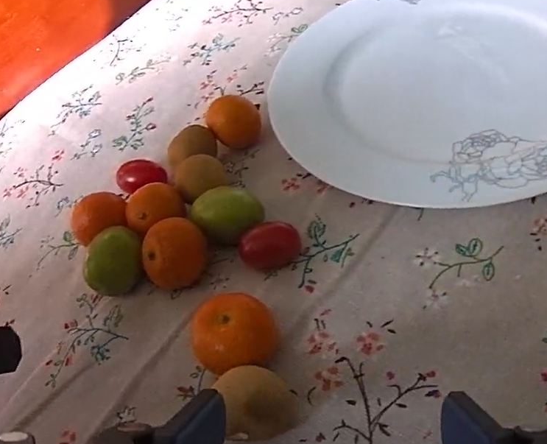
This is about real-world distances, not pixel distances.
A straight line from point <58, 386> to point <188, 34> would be 29.0 cm long.
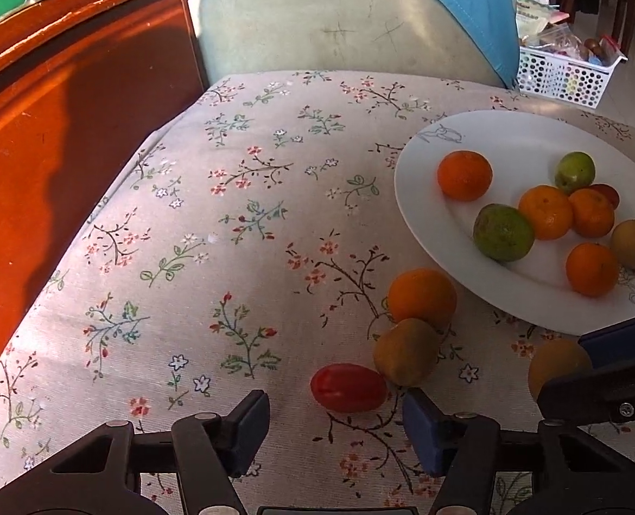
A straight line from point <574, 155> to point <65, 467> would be 29.2 cm long.
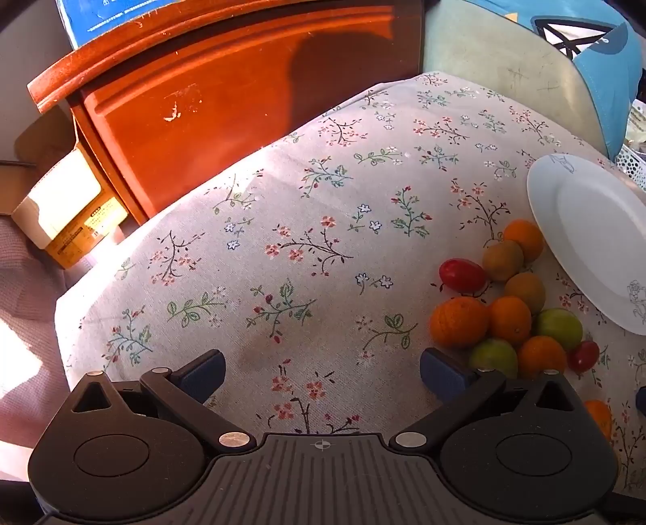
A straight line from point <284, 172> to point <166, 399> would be 21.9 cm long.
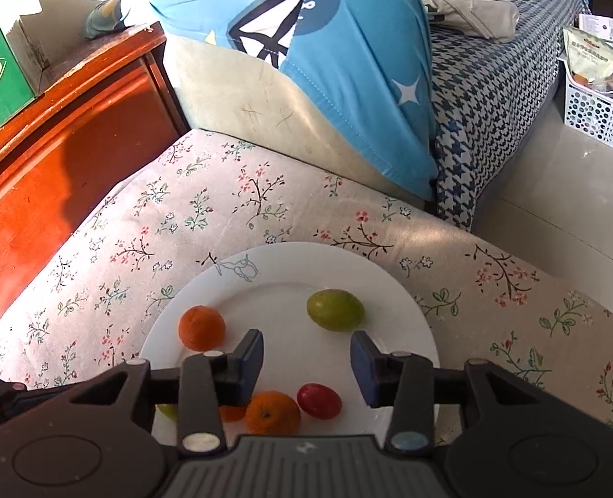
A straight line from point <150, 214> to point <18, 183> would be 16.8 cm long.
